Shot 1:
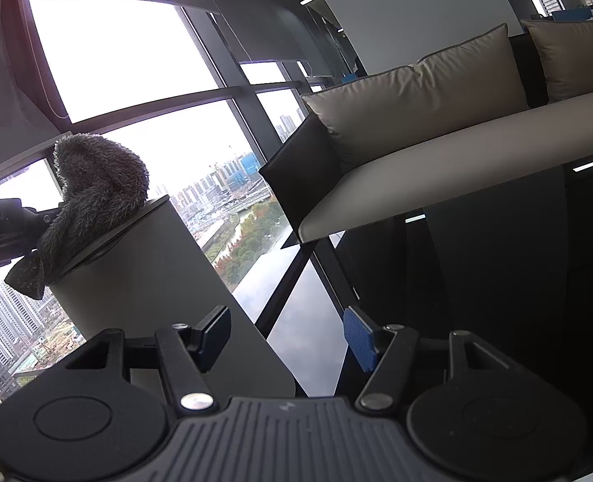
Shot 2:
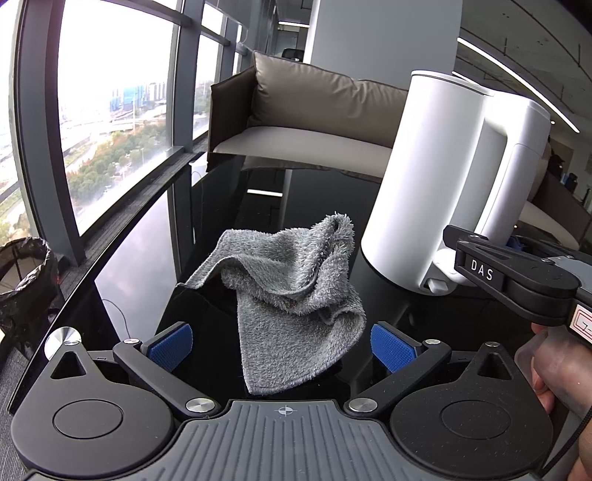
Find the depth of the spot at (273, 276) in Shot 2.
0.242 m
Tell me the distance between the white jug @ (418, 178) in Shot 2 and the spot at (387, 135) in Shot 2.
1.235 m
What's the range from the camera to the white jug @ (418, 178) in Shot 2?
0.238 m
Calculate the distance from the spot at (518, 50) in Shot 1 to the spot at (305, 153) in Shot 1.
1.061 m
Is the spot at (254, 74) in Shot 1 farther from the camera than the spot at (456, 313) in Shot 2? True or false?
True
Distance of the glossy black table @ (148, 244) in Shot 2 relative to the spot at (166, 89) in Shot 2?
2.088 m
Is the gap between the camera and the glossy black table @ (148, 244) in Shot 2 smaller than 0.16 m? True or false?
False
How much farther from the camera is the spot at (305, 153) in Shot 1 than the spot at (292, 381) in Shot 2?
0.976 m
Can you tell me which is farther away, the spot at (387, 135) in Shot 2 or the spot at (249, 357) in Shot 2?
The spot at (387, 135) in Shot 2
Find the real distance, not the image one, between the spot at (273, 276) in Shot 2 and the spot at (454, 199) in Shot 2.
0.185 m
